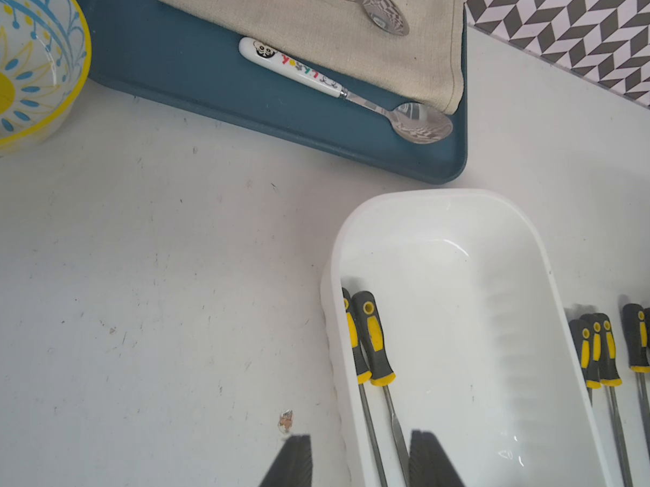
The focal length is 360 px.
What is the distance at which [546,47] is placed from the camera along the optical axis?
0.44 m

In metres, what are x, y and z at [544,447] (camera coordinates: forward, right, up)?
(0.268, 0.163, -0.142)

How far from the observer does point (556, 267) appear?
0.36 metres

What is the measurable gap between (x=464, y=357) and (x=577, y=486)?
10.2 centimetres

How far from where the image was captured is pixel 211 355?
0.789 ft

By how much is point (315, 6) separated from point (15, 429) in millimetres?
355

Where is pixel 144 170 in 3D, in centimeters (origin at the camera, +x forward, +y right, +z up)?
(25.5, -12.6, 4.8)

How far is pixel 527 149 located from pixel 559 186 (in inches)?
2.08

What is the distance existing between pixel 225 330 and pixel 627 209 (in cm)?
48.7

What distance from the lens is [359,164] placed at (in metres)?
0.32

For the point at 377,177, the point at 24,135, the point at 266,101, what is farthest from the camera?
the point at 377,177

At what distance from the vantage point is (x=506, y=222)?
0.905ft

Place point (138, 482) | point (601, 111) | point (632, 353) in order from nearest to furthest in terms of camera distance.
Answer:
point (138, 482), point (632, 353), point (601, 111)

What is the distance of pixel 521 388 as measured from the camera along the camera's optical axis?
0.28 meters

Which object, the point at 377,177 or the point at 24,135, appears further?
the point at 377,177

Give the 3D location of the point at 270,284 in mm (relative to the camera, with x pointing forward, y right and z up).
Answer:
(263, -38, -28)

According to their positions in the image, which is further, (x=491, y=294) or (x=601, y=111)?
(x=601, y=111)

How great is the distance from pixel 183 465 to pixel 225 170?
0.602 feet

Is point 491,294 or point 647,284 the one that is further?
point 647,284

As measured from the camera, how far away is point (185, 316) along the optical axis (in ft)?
0.79

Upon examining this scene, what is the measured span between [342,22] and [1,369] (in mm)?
343

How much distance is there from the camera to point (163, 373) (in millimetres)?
230

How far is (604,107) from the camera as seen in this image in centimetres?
47.8
